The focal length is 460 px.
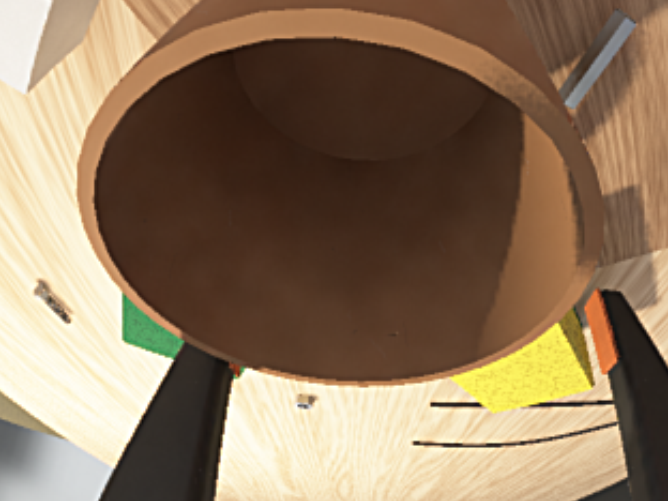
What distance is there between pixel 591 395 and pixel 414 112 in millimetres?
272

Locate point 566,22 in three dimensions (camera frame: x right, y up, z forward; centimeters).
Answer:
(6.3, 6.4, 10.4)

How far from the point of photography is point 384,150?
0.470 ft

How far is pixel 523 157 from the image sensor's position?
0.301 feet

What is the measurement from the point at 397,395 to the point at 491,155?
0.228 metres

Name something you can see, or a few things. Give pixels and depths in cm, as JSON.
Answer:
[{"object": "mug", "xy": [345, 165], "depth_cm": 14.5}, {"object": "bolt", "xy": [46, 296], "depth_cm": 24.1}]

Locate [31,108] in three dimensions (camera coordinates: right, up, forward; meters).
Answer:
(-0.119, 0.055, 0.145)

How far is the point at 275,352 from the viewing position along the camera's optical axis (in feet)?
0.328

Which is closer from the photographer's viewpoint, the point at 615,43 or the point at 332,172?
the point at 615,43

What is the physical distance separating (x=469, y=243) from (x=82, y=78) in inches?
5.41

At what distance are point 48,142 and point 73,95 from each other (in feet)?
0.101

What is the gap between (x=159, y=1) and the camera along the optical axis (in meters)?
0.113

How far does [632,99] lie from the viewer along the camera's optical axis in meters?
0.117

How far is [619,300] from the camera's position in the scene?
0.328 feet

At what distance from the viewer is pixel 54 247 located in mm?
212

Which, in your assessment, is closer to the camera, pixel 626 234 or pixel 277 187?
pixel 277 187

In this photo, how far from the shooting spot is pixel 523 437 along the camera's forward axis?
366 mm
